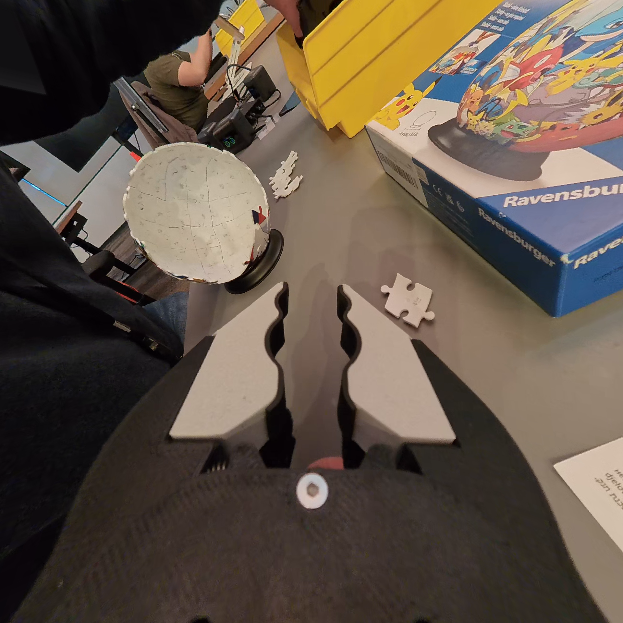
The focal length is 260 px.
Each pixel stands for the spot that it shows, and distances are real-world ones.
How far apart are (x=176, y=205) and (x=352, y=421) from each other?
29.7 cm

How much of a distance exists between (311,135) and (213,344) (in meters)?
0.41

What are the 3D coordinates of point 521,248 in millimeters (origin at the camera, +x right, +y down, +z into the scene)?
(89, -27, 112)

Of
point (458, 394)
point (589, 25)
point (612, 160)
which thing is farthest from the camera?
point (589, 25)

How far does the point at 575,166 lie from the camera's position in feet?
0.34

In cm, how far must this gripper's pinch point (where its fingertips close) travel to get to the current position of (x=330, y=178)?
20.4

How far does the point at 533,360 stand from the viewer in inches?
4.75

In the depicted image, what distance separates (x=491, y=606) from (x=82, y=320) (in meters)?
0.31

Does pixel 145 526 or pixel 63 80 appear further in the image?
pixel 63 80

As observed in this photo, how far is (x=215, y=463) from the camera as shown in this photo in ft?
0.20

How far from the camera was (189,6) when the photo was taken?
0.979 ft

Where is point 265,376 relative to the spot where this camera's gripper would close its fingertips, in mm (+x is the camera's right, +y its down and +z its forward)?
(-14, 35, -74)

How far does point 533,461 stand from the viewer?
10.5 cm

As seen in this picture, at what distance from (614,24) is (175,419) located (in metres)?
0.24

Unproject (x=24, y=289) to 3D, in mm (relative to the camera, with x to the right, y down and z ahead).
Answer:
(-229, -17, 208)

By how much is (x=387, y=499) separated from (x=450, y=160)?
0.16 metres

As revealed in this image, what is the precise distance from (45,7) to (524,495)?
1.689 ft

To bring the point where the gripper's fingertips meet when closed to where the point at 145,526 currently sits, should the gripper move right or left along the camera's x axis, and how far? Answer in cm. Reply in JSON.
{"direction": "left", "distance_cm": 2.9}

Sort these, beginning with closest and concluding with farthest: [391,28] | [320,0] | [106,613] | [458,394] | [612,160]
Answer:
[106,613] < [458,394] < [612,160] < [391,28] < [320,0]

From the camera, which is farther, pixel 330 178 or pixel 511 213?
pixel 330 178

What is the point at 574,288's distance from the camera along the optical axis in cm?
10.5

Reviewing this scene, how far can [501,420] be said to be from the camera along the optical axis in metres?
0.12

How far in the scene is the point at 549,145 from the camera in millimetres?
113

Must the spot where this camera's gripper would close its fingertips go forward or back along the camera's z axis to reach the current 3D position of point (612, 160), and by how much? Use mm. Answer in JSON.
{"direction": "back", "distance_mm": 57}

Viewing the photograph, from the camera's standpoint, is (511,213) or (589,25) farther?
(589,25)

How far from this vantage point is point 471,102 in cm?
15.4

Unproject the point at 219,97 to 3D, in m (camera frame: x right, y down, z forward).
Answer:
(-0.459, -1.069, 1.304)
